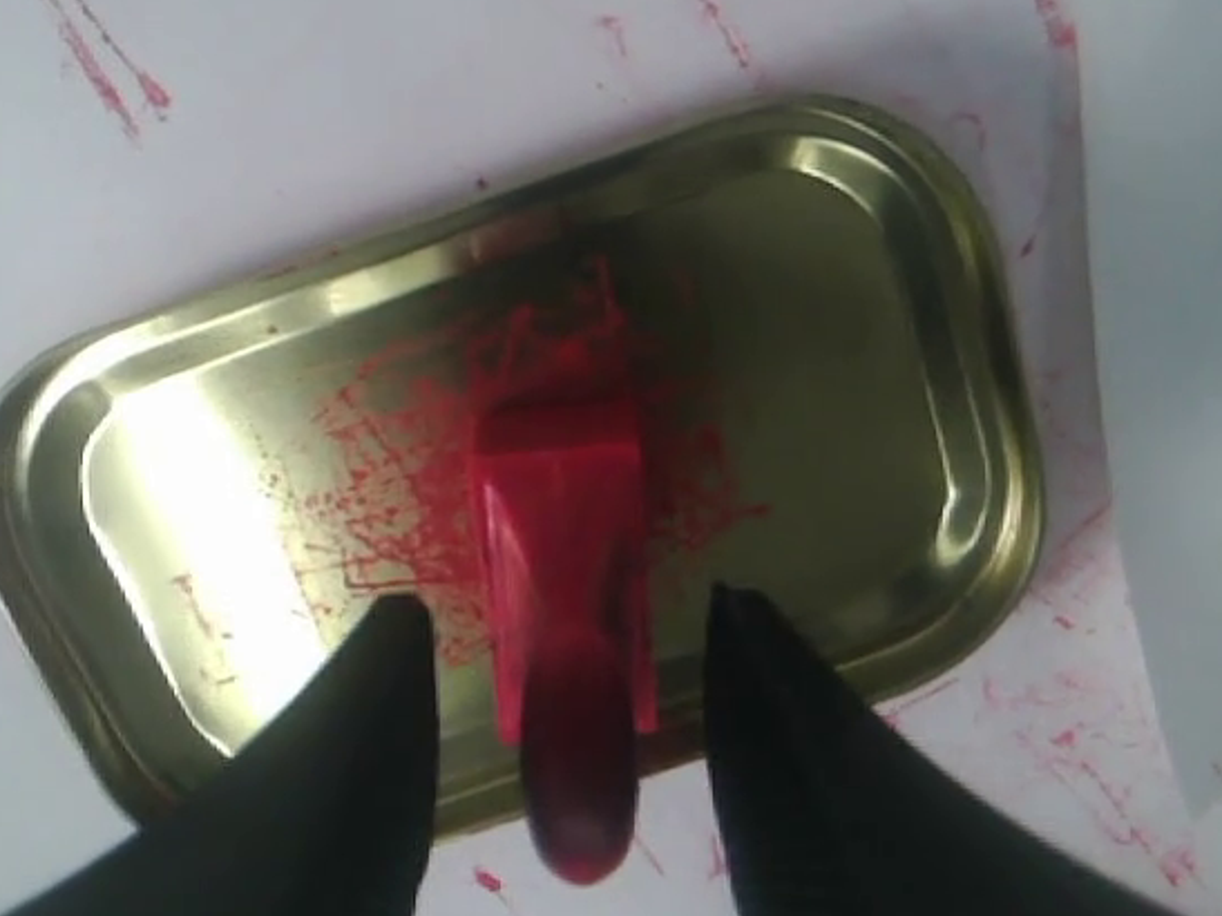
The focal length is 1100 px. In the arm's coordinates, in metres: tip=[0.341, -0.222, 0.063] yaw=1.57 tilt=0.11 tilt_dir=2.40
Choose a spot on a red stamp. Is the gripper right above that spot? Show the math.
Red stamp: pixel (557, 497)
Spot straight below the gripper: (569, 671)
Error right in the picture ≈ 0.000 m
Error up in the picture ≈ 0.013 m
Picture right, in the arm's axes = (cos(yaw), sin(yaw)) = (cos(1.57), sin(1.57)) = (0.001, 1.000)
Picture up, in the arm's axes = (-sin(yaw), cos(yaw)) = (-1.000, 0.001)
Move = error right · picture right + error up · picture up = 0.000 · (0.001, 1.000) + 0.013 · (-1.000, 0.001) = (-0.013, 0.000) m
Goal = tip + move = (0.341, -0.222) + (-0.013, 0.000) = (0.328, -0.222) m
Distance to move = √((-0.013)² + 0.000²) = 0.013 m
Lined up (within 0.02 m)? 0.013 < 0.02, so yes
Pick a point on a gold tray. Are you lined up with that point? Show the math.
Gold tray: pixel (847, 340)
Spot straight below the gripper: (569, 671)
Error right in the picture ≈ 0.041 m
Error up in the picture ≈ 0.027 m
Picture right, in the arm's axes = (cos(yaw), sin(yaw)) = (cos(1.57), sin(1.57)) = (0.001, 1.000)
Picture up, in the arm's axes = (-sin(yaw), cos(yaw)) = (-1.000, 0.001)
Move = error right · picture right + error up · picture up = 0.041 · (0.001, 1.000) + 0.027 · (-1.000, 0.001) = (-0.027, 0.041) m
Goal = tip + move = (0.341, -0.222) + (-0.027, 0.041) = (0.314, -0.181) m
Distance to move = √((-0.027)² + 0.041²) = 0.049 m
Lined up (within 0.02 m)? 0.049 ≥ 0.02, so no
